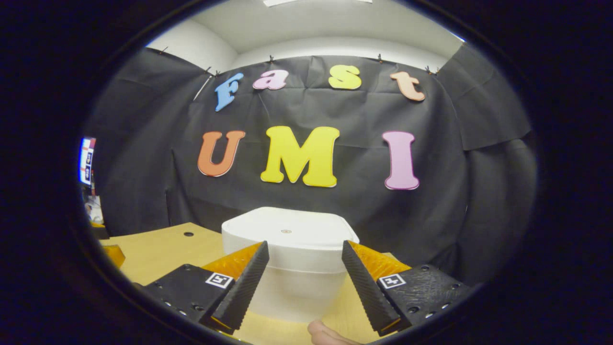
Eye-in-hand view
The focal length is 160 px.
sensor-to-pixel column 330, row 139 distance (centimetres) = 66.8
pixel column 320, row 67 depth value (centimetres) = 72.8
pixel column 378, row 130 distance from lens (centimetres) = 63.7
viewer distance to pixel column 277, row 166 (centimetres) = 69.2
